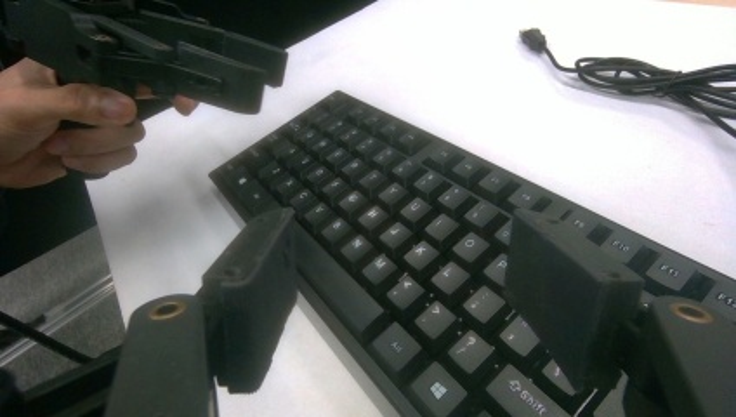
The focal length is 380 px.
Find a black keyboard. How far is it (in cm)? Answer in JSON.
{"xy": [405, 204], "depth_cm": 20.7}
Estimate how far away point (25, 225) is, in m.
1.138
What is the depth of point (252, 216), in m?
0.237
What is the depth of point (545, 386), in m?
0.132
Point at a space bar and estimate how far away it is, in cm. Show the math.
Pixel: (356, 308)
Edges: (320, 296), (345, 272)
Apparent size = √((345 − 320)² + (296 − 272)²) = 35 px
Real size ≈ 1.7 cm
Distance = focal length × real size ÷ apparent size = 380 × 1.7 ÷ 35 = 18.5 cm
